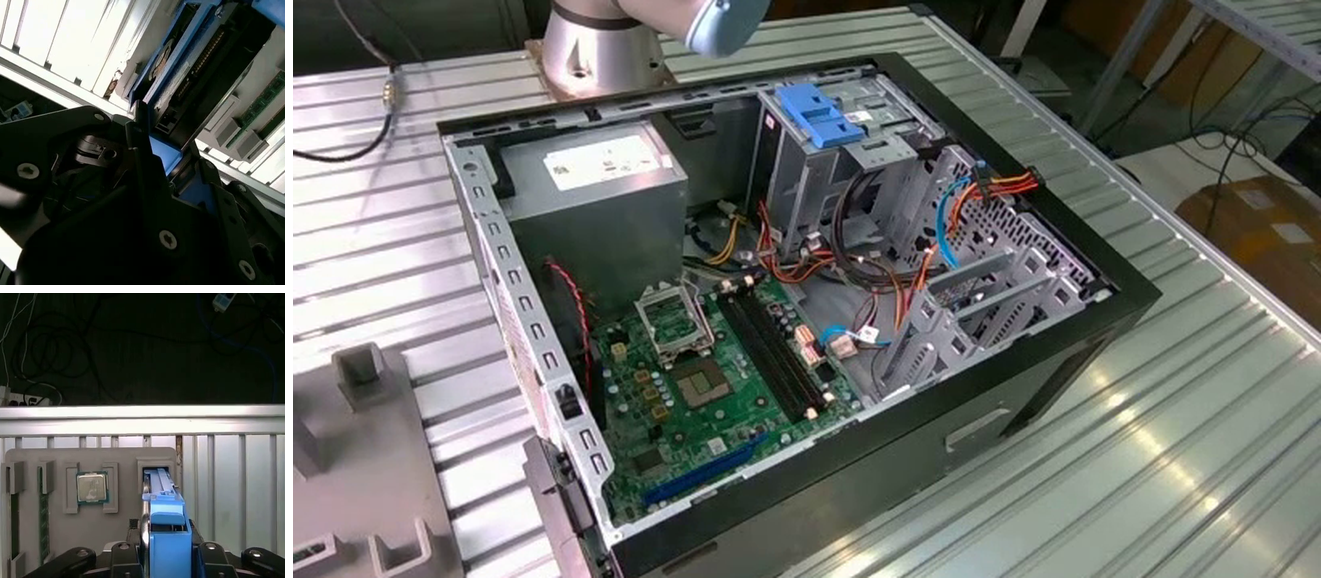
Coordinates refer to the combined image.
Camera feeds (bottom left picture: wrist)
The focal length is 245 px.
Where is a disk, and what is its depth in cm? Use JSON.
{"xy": [166, 527], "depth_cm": 12.7}
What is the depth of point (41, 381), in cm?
113.0
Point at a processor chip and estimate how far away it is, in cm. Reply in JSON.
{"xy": [91, 487], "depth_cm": 28.3}
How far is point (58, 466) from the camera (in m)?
0.291
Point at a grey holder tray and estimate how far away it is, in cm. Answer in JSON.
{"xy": [124, 459], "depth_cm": 29.7}
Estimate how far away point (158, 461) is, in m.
0.287
